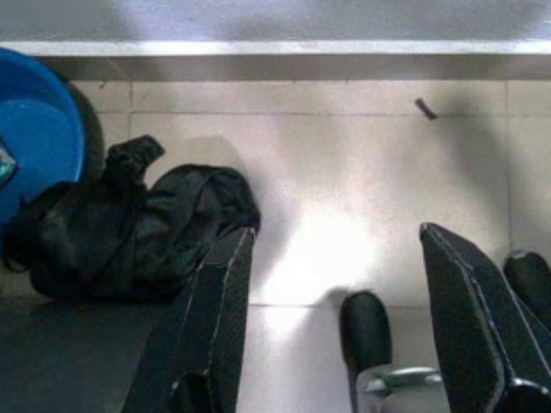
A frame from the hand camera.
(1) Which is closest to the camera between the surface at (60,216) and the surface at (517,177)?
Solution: surface at (60,216)
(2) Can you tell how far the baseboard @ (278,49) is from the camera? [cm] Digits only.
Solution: 58.6
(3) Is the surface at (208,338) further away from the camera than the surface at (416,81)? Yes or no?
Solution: No.
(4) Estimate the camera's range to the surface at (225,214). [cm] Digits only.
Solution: 65.1
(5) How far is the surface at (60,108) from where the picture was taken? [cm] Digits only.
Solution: 68.5
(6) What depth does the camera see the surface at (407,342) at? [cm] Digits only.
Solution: 65.9
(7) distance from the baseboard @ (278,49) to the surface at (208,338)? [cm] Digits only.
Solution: 56.1
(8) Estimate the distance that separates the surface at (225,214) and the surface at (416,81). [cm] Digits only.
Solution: 35.3
